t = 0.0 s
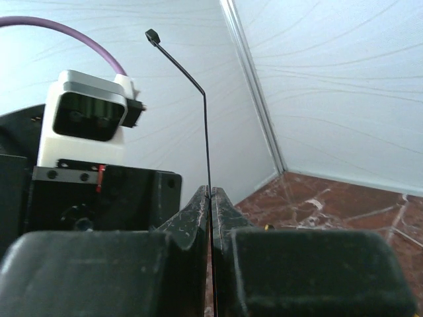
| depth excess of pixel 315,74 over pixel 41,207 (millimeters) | 540 |
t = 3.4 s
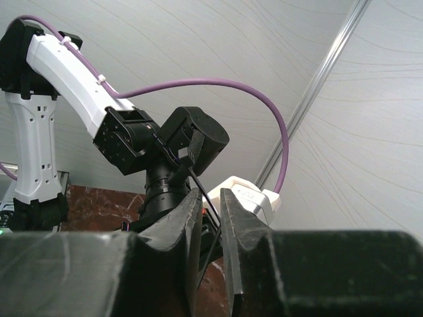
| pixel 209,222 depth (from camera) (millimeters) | 266 |
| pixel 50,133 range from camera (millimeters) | 458 |
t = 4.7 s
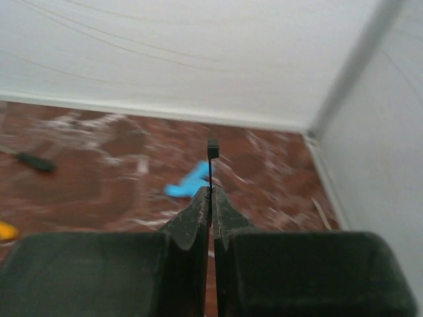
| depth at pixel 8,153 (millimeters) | 463 |
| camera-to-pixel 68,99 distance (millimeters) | 582 |
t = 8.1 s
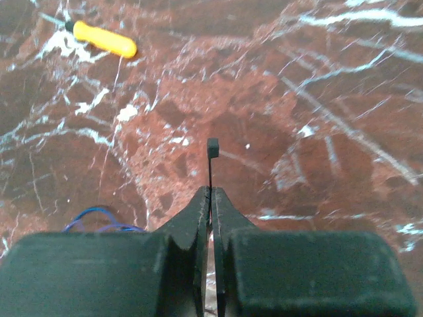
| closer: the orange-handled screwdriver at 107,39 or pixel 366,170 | pixel 366,170 |
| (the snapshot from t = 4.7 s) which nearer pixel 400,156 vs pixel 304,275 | pixel 304,275 |
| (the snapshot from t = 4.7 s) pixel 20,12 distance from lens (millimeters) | 457 |
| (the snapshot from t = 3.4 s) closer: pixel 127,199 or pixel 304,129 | pixel 127,199 |
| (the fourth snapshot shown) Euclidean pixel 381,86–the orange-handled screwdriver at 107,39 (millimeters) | 265 |
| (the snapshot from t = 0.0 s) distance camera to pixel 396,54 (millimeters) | 516 |
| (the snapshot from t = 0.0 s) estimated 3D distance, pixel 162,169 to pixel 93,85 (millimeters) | 639 |
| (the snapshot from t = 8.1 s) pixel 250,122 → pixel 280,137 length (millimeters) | 30 |
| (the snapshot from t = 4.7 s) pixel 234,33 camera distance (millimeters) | 497 |
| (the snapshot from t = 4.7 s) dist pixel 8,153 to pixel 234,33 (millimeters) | 473 |
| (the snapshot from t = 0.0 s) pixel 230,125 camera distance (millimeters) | 901 |
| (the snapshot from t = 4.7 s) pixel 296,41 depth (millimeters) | 512 |
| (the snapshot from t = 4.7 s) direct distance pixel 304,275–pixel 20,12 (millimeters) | 619 |
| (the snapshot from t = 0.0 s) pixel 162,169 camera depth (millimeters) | 802 |
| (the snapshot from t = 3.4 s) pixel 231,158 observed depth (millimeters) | 1007 |
